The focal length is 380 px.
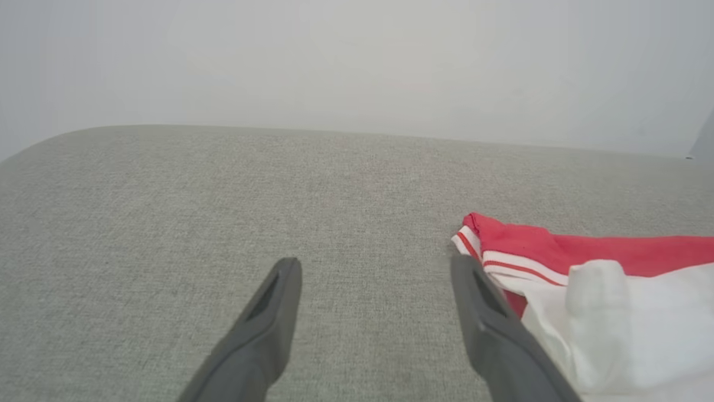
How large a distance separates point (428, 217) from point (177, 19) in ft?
1.633

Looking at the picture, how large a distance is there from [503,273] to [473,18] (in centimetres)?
46.3

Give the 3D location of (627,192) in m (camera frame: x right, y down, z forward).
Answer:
(0.226, -0.008, 0.295)

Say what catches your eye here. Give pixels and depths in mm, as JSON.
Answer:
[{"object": "garment", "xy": [659, 336], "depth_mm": 141}]

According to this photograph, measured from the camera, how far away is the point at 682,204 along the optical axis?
28.2 centimetres

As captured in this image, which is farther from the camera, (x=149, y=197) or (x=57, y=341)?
(x=149, y=197)

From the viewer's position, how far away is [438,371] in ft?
0.544

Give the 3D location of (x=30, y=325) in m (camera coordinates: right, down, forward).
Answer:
(-0.167, 0.064, 0.191)

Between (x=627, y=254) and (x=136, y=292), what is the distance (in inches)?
11.35

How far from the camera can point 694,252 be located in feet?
0.692

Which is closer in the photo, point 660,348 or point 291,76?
point 660,348

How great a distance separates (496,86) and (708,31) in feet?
1.028

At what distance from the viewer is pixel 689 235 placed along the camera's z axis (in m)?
0.231

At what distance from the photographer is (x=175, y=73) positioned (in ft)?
1.951

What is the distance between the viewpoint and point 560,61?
0.549 m

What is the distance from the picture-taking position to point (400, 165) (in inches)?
12.96

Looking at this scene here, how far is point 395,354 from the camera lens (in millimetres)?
173

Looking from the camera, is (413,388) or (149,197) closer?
(413,388)
